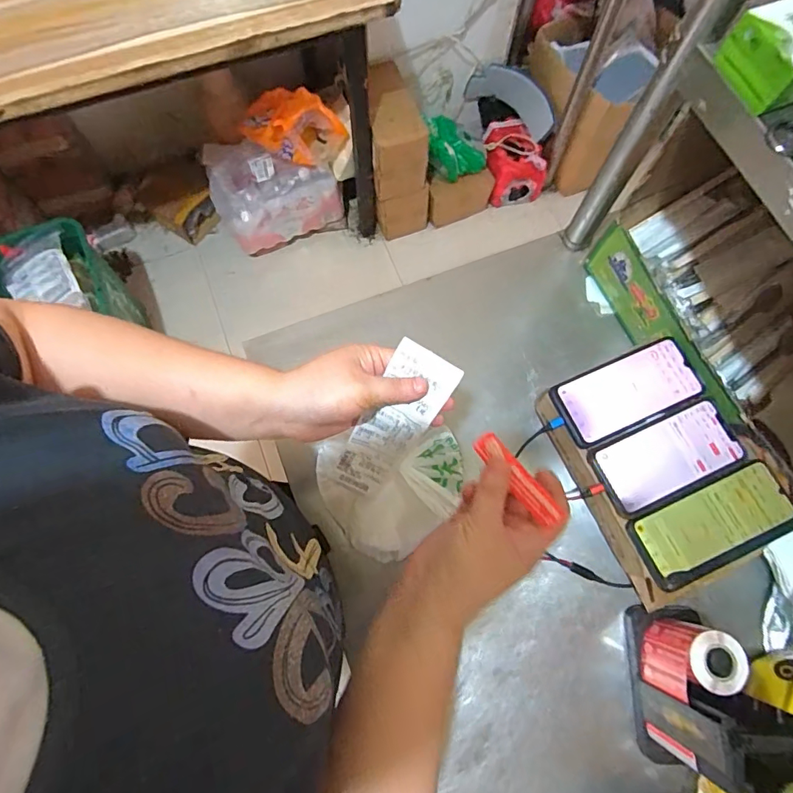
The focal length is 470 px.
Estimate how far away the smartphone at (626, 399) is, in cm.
52.3
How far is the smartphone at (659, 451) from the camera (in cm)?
50.3
